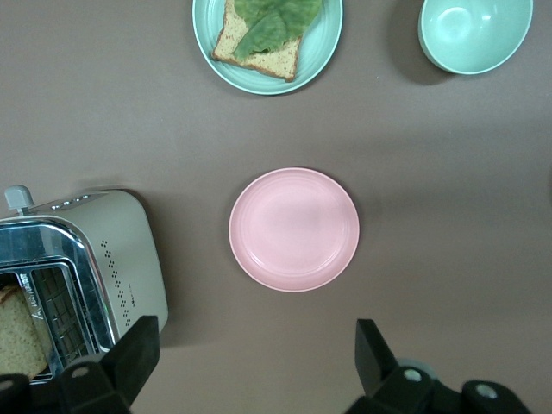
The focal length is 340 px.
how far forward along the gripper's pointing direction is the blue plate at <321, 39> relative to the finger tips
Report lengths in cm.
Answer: Along where the gripper points, the separation between its tips and the blue plate at <321, 39> is 31.6 cm.
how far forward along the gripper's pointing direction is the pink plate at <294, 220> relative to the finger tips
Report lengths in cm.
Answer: Along where the gripper points, the separation between its tips and the pink plate at <294, 220> is 36.2 cm.
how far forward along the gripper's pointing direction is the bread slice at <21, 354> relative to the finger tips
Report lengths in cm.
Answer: Along where the gripper points, the separation between its tips and the bread slice at <21, 354> is 20.3 cm.
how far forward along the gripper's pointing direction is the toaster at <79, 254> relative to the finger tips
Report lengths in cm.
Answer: Along where the gripper points, the separation between its tips and the toaster at <79, 254> is 19.5 cm.
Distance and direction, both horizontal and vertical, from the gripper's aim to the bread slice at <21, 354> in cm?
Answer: For the TCP to aim directly at the bread slice at <21, 354>, the required in-plane correction is 28.2 cm left and 11.9 cm down.
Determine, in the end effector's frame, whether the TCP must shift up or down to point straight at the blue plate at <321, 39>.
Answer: For pointing at the blue plate at <321, 39>, the required vertical shift in the gripper frame is up.
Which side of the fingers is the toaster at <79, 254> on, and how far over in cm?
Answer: The lateral move that lines the hand up with the toaster at <79, 254> is 20.5 cm left.
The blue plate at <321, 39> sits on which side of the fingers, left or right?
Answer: Relative to the end effector, the blue plate at <321, 39> falls on the right.
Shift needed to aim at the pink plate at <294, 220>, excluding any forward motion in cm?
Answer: In the plane perpendicular to the gripper's axis, the tool must move to align with the pink plate at <294, 220> by 3.4 cm right and 1.5 cm up.
